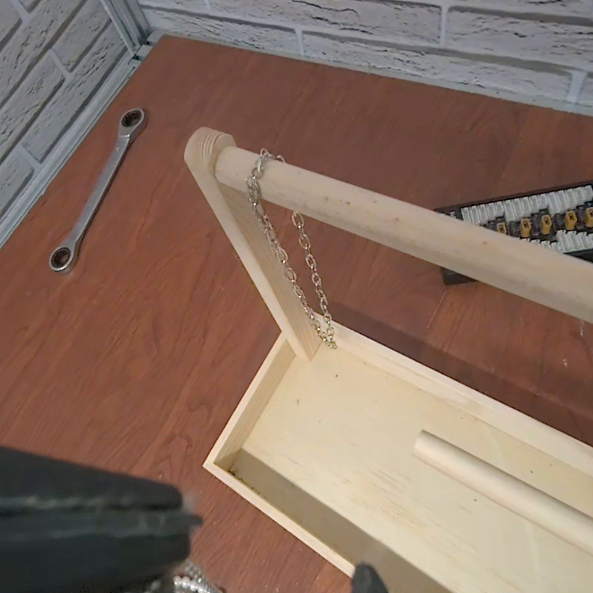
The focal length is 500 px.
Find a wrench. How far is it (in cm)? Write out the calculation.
Pixel: (65, 255)
Endpoints: (57, 271), (138, 108)
Span in pixels = √((138 − 57)² + (271 − 108)²) = 182 px
Physical span ≈ 22.5 cm
Distance = focal length × physical span ÷ span in pixels = 500 × 22.5 ÷ 182 = 61.8 cm
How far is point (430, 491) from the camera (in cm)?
37.9
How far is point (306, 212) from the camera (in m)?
0.226
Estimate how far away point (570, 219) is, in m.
0.424
